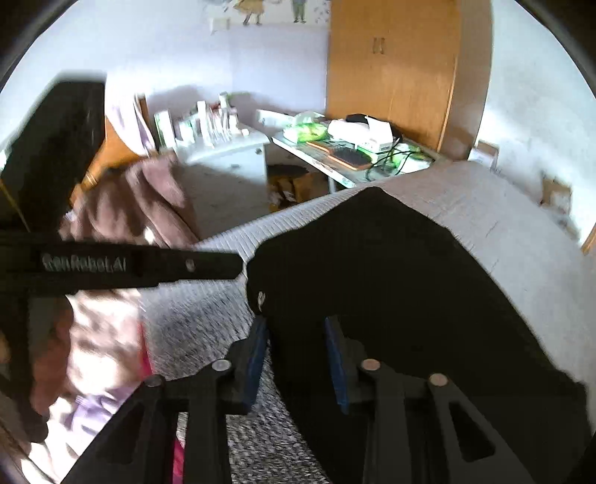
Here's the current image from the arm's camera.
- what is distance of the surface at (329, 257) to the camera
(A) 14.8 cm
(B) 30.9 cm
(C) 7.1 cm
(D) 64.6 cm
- A
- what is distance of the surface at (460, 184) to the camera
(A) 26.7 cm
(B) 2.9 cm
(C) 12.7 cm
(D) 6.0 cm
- A
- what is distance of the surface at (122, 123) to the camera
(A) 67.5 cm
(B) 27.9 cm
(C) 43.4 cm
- A
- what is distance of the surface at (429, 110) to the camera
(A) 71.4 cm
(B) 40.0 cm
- A
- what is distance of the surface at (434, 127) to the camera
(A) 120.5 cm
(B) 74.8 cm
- B
